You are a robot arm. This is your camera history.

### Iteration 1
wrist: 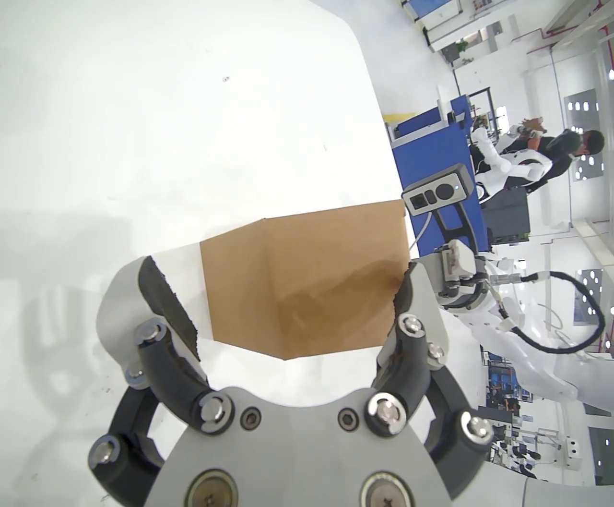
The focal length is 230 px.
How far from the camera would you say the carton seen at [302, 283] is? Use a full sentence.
The picture puts the carton seen at [302, 283] at a depth of 115 mm.

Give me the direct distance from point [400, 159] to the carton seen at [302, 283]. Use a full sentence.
The direct distance between point [400, 159] and the carton seen at [302, 283] works out to 1141 mm.


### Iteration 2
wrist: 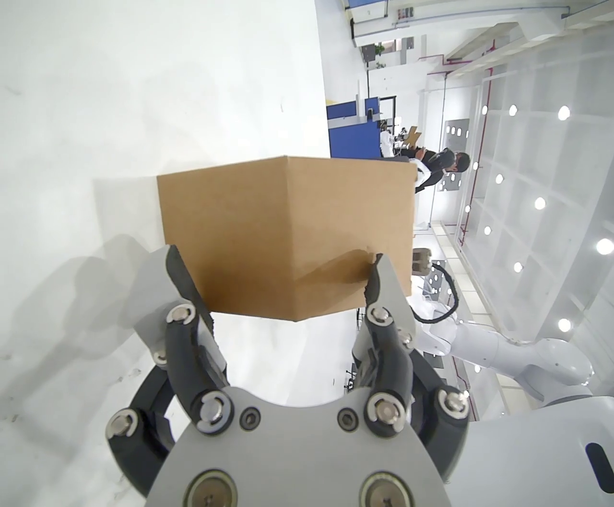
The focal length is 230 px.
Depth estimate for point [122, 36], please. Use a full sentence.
The estimated depth of point [122, 36] from the camera is 103 mm.

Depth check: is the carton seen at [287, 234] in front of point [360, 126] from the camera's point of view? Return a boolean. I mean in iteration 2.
True

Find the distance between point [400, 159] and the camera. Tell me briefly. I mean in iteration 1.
The depth of point [400, 159] is 1043 mm.

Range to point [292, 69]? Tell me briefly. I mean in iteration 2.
The scene depth at point [292, 69] is 324 mm.

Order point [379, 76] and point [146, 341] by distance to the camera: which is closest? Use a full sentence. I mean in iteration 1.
Of point [379, 76] and point [146, 341], the camera is closer to point [146, 341].

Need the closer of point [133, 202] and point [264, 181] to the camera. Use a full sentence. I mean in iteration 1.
Of point [133, 202] and point [264, 181], the camera is closer to point [133, 202].

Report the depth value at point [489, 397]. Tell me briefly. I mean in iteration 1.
The z-distance from the camera to point [489, 397] is 5573 mm.

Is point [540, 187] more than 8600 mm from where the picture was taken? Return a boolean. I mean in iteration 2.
False

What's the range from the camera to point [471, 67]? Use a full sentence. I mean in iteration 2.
From where the picture was taken, point [471, 67] is about 4993 mm away.

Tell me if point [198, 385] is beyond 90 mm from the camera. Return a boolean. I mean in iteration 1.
False

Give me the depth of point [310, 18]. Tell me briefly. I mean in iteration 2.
The distance between the lens and point [310, 18] is 399 mm.

